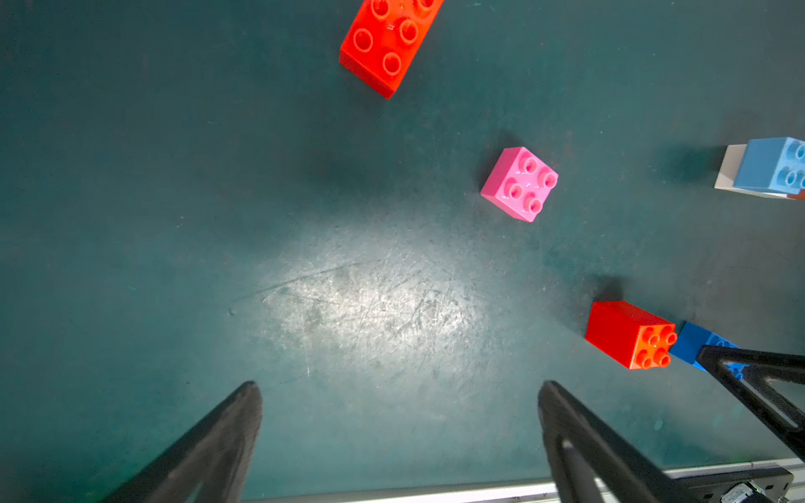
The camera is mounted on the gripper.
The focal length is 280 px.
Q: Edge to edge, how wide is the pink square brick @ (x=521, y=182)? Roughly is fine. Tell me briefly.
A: Somewhere near 4 centimetres.
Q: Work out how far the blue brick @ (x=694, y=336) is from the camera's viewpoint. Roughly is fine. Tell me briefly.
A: Somewhere near 24 centimetres.
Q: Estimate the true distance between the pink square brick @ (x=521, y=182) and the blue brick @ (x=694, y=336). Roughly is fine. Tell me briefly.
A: Roughly 23 centimetres.
